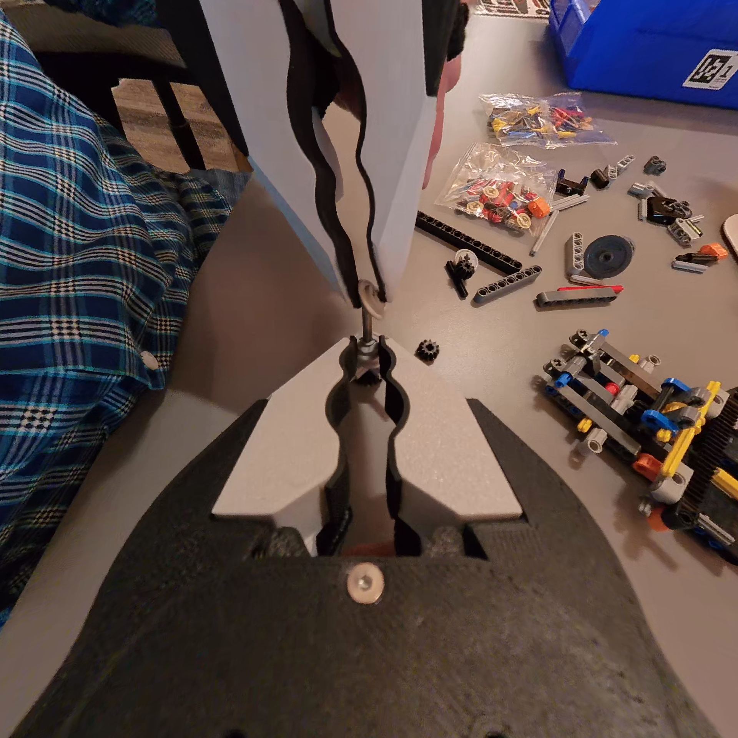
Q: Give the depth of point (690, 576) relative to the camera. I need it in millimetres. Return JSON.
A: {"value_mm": 146}
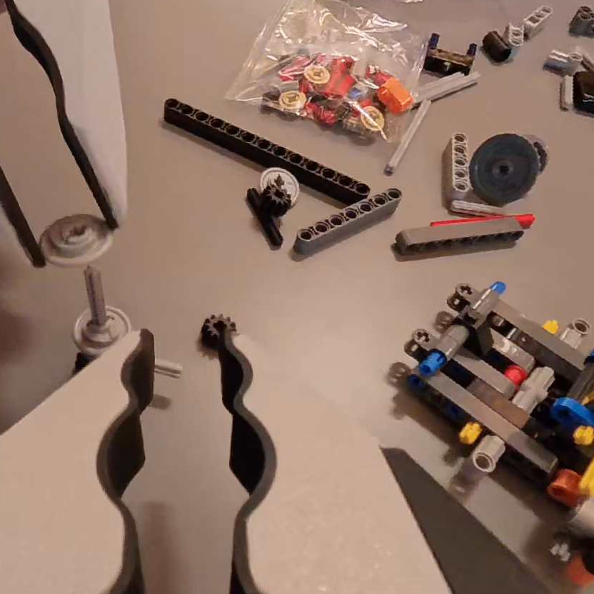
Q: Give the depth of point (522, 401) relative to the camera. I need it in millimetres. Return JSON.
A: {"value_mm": 213}
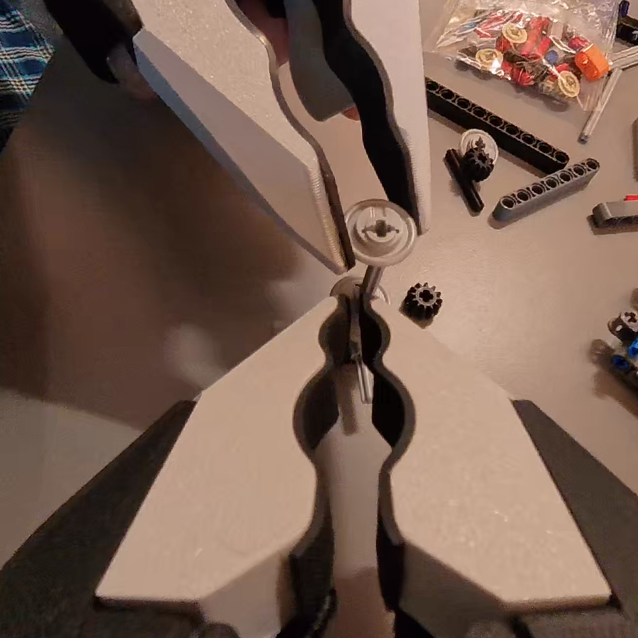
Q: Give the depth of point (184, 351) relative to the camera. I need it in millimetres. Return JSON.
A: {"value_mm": 178}
